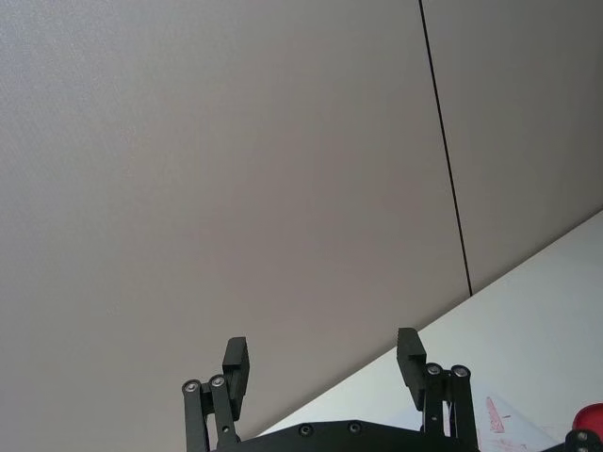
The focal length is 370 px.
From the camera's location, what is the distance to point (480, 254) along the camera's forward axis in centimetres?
51.8

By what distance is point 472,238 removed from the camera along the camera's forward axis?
506 mm

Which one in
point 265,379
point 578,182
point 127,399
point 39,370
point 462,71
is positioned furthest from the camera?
point 578,182

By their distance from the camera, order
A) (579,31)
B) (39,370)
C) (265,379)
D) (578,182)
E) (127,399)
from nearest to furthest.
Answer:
(39,370)
(127,399)
(265,379)
(579,31)
(578,182)

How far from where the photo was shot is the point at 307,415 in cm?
38.9

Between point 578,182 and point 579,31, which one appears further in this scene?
point 578,182

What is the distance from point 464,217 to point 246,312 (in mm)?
312

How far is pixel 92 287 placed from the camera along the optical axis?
306mm

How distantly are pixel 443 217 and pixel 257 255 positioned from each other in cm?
25.2

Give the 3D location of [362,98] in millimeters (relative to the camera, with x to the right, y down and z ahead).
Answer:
(64, -131, 398)

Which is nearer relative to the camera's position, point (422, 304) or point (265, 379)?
point (265, 379)

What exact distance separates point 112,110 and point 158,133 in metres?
0.038

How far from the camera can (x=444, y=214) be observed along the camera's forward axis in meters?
0.476

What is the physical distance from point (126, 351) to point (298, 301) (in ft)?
0.554

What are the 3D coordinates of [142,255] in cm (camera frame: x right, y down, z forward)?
(-13.9, 3.1, 32.0)

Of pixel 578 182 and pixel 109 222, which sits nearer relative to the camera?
pixel 109 222

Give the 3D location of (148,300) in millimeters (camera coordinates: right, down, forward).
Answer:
(-137, 71, 327)

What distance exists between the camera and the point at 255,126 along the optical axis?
349 mm

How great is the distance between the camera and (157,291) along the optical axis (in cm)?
33.0

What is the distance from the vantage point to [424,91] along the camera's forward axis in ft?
1.424

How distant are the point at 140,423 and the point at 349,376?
228 millimetres

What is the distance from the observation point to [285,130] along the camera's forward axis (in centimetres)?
36.4

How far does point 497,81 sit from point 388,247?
0.877 feet
